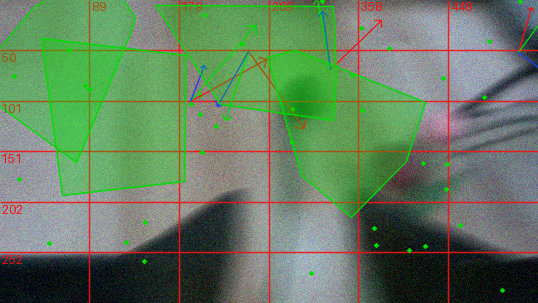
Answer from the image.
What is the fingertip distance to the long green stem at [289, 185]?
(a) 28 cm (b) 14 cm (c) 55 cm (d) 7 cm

(b)

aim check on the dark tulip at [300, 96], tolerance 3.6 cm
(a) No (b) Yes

(b)

